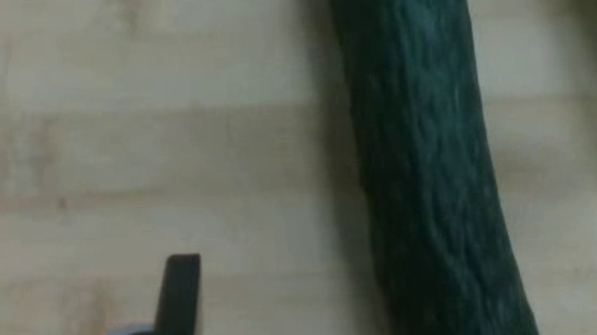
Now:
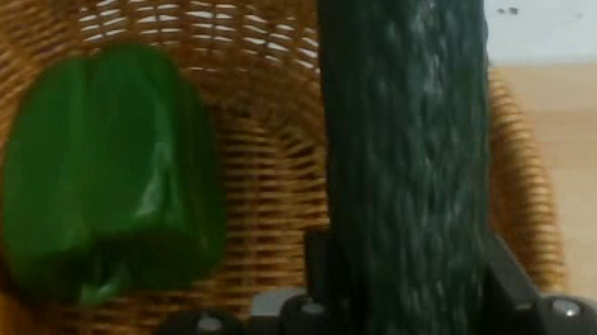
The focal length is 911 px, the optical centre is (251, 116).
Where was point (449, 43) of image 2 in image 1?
moved
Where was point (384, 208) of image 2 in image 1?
moved
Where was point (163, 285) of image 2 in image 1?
out of view
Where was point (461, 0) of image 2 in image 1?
moved
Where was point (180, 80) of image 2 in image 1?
out of view
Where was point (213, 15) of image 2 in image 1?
out of view
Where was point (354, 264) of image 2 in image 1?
moved
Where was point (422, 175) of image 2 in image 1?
moved
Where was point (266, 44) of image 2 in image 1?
out of view
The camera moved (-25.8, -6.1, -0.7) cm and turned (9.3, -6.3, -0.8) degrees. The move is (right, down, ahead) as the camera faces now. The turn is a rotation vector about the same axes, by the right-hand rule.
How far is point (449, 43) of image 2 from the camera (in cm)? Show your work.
Same point in image 1: it moved, so can't triangulate
Depth by eye ~ 14.7 cm
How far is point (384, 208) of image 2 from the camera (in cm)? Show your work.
Same point in image 1: it moved, so can't triangulate
Depth by eye ~ 14.7 cm
